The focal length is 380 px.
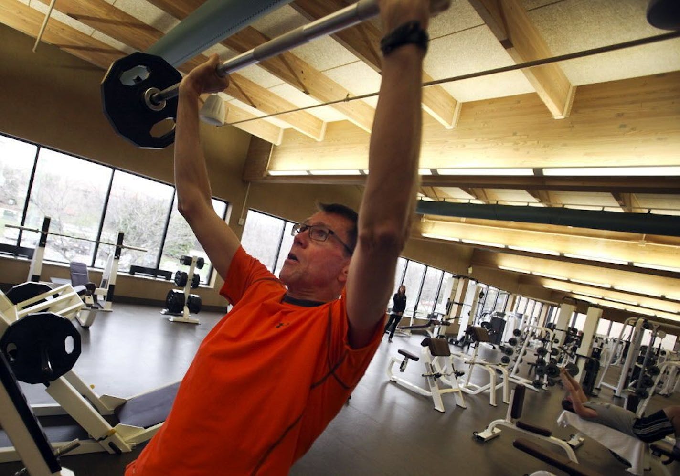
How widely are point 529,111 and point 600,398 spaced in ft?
21.8

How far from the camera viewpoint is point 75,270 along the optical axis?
15.3ft

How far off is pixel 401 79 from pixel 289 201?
7.28 metres

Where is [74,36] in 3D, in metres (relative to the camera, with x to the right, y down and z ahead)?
(-3.03, -2.30, 4.35)

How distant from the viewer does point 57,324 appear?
6.52 ft

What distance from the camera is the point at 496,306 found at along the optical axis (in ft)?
48.6

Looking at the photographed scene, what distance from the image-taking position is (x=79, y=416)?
212 cm

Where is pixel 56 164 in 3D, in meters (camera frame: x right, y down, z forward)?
(-3.79, -0.97, 5.09)

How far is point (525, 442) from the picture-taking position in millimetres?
2672

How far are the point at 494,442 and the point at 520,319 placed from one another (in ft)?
20.0

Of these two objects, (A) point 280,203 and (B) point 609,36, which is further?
(A) point 280,203

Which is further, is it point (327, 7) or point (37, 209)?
point (37, 209)

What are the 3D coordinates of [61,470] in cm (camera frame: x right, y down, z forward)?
(-121, 102, 167)

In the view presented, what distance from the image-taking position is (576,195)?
5355 millimetres

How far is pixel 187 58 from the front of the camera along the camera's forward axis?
2.88 metres

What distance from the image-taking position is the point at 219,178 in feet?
21.7

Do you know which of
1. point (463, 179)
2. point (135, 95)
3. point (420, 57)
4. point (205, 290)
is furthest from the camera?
point (205, 290)

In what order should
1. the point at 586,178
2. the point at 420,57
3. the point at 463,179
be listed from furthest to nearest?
the point at 463,179 → the point at 586,178 → the point at 420,57

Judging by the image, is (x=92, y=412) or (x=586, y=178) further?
(x=586, y=178)

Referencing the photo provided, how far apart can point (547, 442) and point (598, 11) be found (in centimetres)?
405

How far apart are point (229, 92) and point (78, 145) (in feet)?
8.22

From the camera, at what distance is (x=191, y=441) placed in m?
0.69

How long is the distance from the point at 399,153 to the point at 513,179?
3.63 meters
